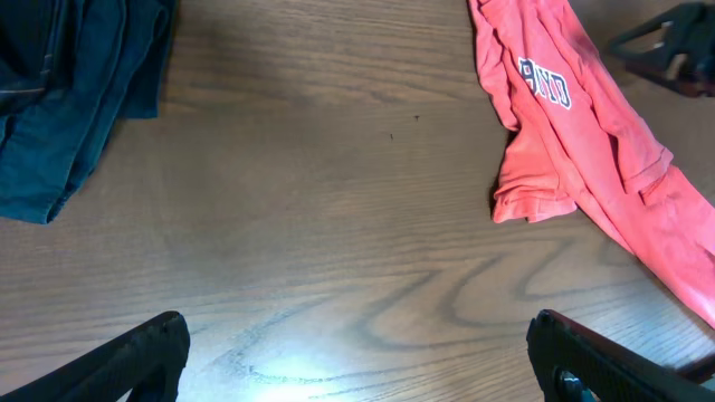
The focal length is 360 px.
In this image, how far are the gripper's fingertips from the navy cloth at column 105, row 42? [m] 0.269 metres
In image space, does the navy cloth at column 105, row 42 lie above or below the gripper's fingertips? above
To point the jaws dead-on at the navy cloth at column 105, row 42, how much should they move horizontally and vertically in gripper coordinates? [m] 0.173 metres to the left, 0.062 metres up
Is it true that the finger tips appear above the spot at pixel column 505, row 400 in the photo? yes
